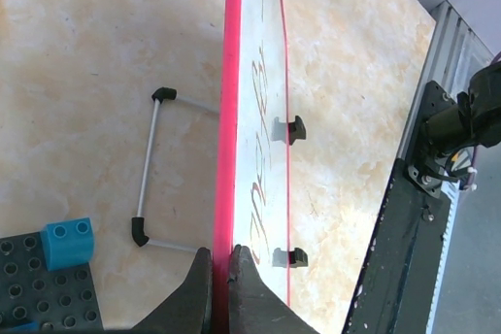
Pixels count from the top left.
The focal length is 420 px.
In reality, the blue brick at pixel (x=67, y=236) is 3.4cm wide.
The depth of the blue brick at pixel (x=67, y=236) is 29.8cm.
